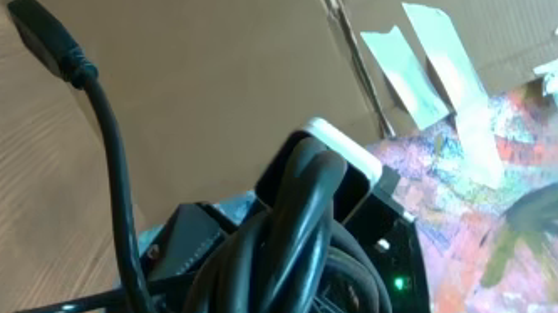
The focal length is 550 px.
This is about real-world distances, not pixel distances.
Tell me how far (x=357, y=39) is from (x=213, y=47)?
0.219 m

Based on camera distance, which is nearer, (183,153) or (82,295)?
(82,295)

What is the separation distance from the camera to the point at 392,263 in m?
0.315

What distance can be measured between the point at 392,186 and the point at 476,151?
0.720 metres

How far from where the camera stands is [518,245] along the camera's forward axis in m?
0.975

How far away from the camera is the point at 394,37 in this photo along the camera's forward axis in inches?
33.07

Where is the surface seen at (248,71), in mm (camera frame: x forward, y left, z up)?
(863, 49, 133)

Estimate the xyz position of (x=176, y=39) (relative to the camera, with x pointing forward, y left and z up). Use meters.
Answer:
(0.845, 0.160, 0.182)

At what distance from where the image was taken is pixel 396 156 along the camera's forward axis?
92.8 cm

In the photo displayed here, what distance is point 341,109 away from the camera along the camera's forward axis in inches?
34.77

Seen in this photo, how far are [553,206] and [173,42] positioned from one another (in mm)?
677

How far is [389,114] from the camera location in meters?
0.883

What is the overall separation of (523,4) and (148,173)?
0.631m

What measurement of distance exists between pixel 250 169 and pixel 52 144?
325 millimetres

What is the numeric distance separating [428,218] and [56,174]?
618 millimetres

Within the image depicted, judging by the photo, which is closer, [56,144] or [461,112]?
[56,144]

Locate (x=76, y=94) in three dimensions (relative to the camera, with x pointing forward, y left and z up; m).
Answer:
(0.886, 0.340, 0.104)

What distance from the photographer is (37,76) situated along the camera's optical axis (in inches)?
31.26

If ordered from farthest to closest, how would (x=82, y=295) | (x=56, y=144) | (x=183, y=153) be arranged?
(x=183, y=153) > (x=56, y=144) > (x=82, y=295)

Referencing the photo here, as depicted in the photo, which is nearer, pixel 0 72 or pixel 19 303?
pixel 19 303

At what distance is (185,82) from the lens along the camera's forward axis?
871mm

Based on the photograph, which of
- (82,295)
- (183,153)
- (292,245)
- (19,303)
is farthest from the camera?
(183,153)

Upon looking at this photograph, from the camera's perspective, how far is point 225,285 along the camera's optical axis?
3.21 inches
